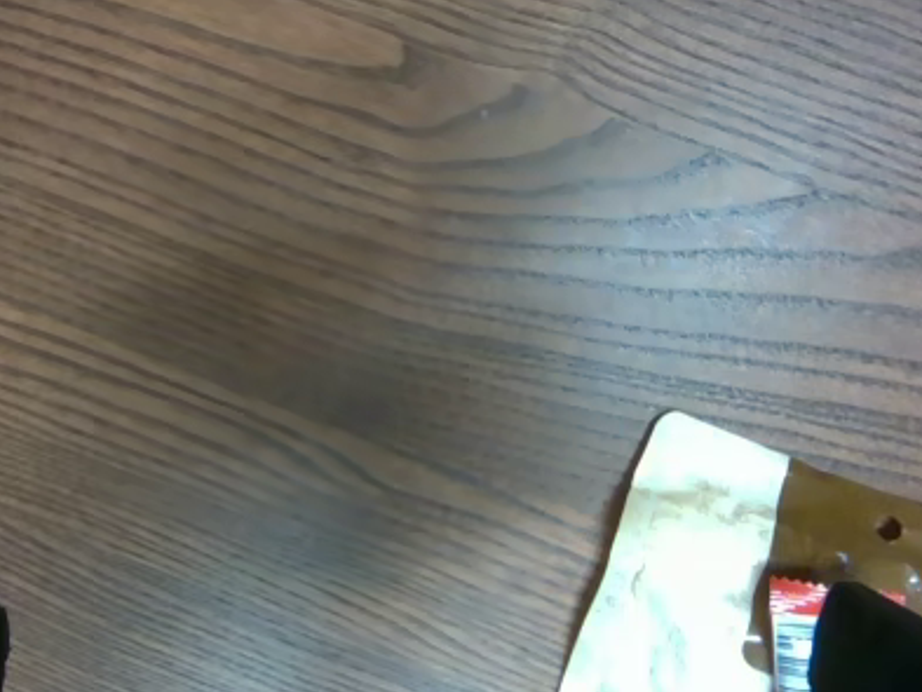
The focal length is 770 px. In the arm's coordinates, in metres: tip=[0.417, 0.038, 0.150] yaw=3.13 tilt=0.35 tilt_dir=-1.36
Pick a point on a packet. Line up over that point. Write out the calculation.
Packet: at (740, 517)
Where the gripper would land: (433, 406)
Offset right in the picture ≈ 0.097 m
Offset up in the picture ≈ -0.033 m
Picture right, in the arm's axes = (cos(yaw), sin(yaw)) = (cos(3.13), sin(3.13)) = (-1.000, 0.012)
Picture up, in the arm's axes = (-sin(yaw), cos(yaw)) = (-0.012, -1.000)
Move = offset right × picture right + offset up × picture up = 0.097 × (-1.000, 0.012) + (-0.033) × (-0.012, -1.000) = (-0.097, 0.034) m
Target = tip + move = (0.417, 0.038) + (-0.097, 0.034) = (0.320, 0.072) m
Length of the move = √((-0.097)² + 0.034²) = 0.103 m
Already lined up (within 0.02 m)? 0.103 ≥ 0.02, so no
